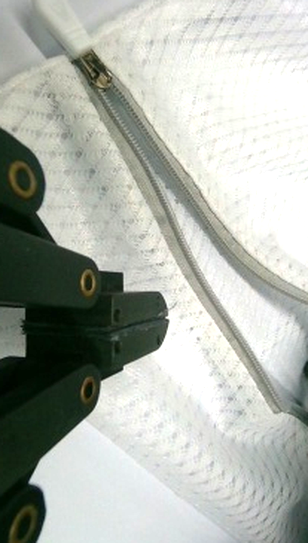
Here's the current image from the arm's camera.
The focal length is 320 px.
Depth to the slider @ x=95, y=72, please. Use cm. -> 8.8
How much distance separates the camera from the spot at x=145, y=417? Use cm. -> 9.5
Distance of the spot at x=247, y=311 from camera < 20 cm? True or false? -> true
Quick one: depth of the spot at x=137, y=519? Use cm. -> 11.5
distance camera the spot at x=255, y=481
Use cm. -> 12.3
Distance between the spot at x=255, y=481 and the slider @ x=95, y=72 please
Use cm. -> 15.2
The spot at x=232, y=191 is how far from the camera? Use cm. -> 13.7
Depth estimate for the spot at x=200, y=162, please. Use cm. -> 12.8
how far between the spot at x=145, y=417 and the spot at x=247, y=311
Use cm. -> 6.5
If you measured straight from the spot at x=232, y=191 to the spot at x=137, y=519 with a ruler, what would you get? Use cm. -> 13.4
